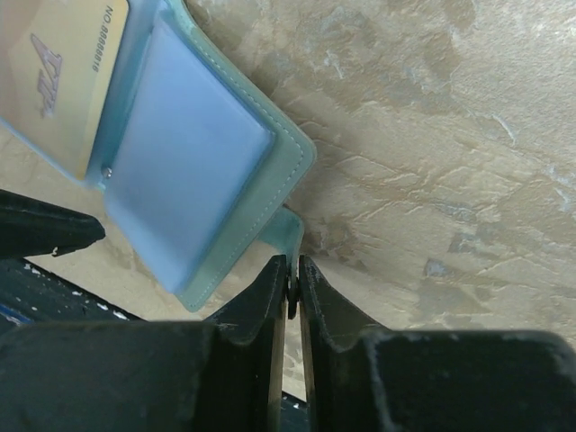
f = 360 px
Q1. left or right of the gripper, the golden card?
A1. left

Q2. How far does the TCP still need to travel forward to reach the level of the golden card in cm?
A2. 5.6 centimeters

